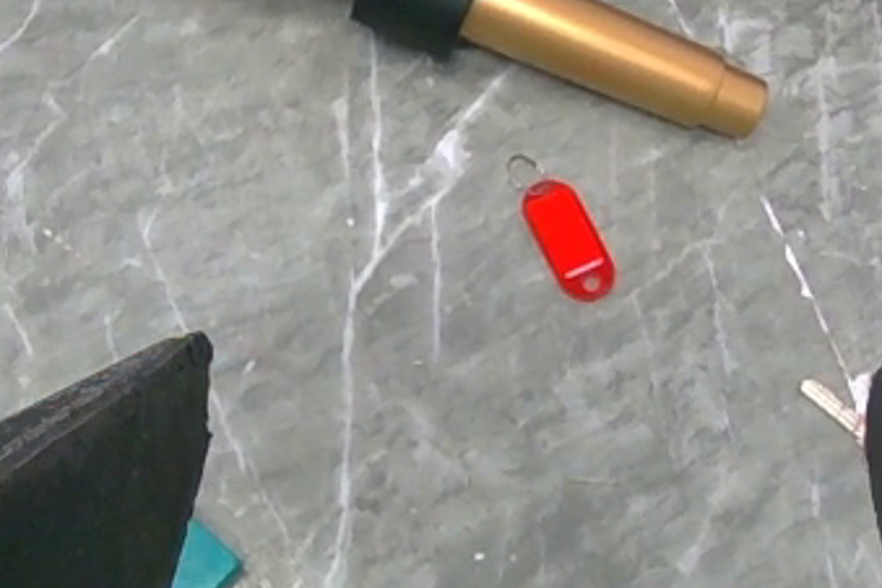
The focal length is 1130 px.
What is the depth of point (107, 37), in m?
0.417
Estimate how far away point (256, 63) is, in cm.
42.4
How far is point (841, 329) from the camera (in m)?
0.424
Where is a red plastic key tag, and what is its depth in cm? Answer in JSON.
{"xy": [558, 219], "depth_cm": 41.5}
